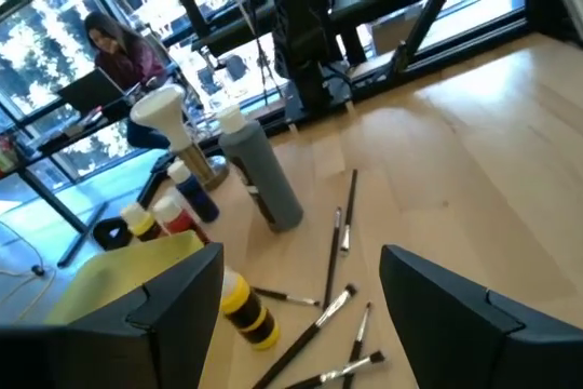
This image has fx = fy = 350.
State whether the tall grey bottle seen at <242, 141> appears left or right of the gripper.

Left.

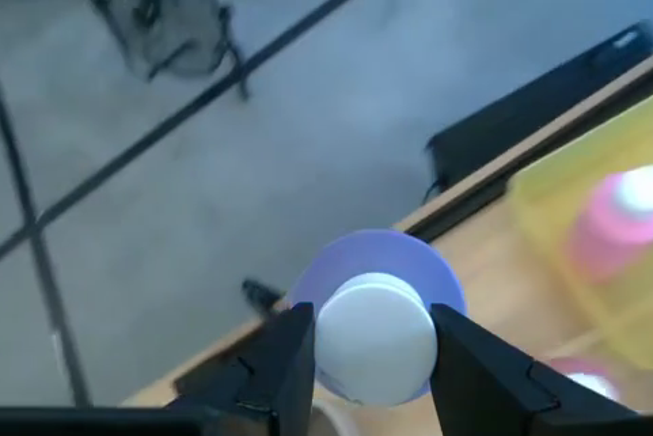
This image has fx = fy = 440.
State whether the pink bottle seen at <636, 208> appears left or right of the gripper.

Right.

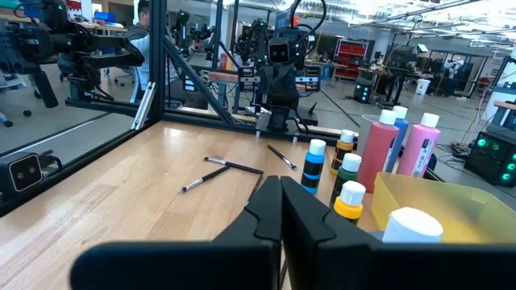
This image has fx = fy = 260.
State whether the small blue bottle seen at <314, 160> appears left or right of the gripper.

Right.

